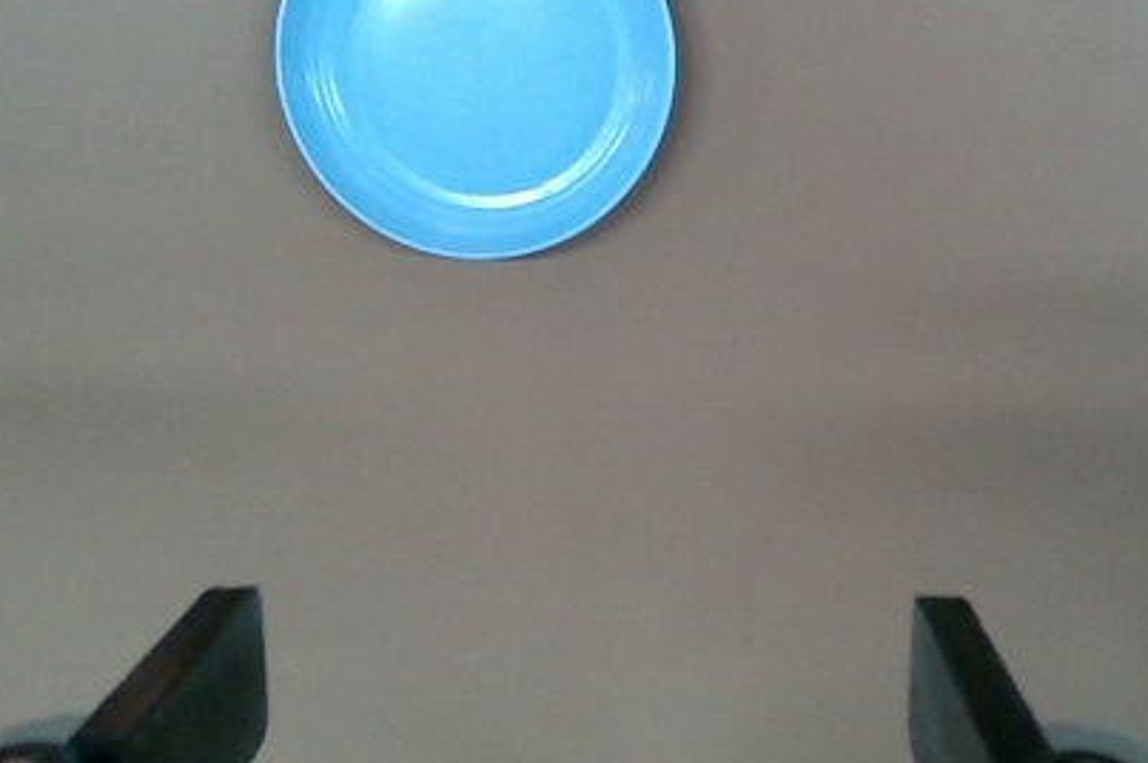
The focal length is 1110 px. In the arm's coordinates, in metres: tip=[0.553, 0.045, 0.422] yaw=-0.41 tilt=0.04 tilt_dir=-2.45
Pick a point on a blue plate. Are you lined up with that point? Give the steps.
Blue plate: pixel (477, 46)
Going straight down, the gripper lands at: (656, 214)
Error right in the image ≈ -0.089 m
Error up in the image ≈ 0.088 m
Image right, in the arm's axes = (cos(yaw), sin(yaw)) = (cos(-0.41), sin(-0.41)) = (0.917, -0.399)
Image up, in the arm's axes = (-sin(yaw), cos(yaw)) = (0.399, 0.917)
Move = error right × image right + error up × image up = -0.089 × (0.917, -0.399) + 0.088 × (0.399, 0.917) = (-0.047, 0.116) m
Target = tip + move = (0.553, 0.045) + (-0.047, 0.116) = (0.506, 0.161) m
Distance to move = √((-0.047)² + 0.116²) = 0.125 m
Lined up (within 0.02 m)? 0.125 ≥ 0.02, so no
